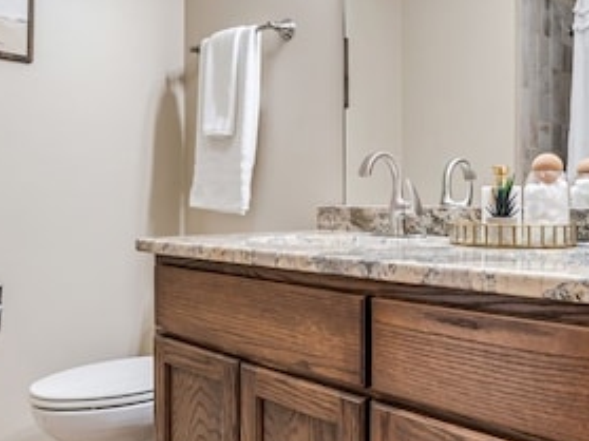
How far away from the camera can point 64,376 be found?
1878mm

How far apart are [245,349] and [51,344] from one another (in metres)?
1.24

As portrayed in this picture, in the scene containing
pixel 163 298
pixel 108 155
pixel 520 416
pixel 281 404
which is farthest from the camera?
pixel 108 155

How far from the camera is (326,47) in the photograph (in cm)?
191

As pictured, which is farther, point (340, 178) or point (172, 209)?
point (172, 209)

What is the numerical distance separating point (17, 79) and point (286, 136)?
0.92 meters

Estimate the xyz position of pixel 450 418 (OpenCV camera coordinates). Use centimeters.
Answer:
(22, 28, 86)

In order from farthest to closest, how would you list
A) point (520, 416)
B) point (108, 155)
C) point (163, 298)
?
point (108, 155)
point (163, 298)
point (520, 416)

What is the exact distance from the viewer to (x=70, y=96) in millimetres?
2208

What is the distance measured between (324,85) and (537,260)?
1.13 metres

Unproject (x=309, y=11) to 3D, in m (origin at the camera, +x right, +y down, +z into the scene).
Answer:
(0.05, -0.67, 1.96)

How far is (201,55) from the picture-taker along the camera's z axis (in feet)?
7.34

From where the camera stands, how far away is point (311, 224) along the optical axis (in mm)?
1976

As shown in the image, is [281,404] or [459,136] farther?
[459,136]

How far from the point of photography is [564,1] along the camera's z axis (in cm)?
135

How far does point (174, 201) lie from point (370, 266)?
66.8 inches

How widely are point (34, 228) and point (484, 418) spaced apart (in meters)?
1.75

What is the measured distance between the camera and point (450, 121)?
159cm

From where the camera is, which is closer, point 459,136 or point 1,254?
point 459,136

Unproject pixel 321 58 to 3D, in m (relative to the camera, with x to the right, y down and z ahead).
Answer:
(0.09, -0.51, 1.93)

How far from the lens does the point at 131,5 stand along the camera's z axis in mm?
2355

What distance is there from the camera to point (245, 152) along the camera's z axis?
6.82 ft

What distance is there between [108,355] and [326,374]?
1.51 metres
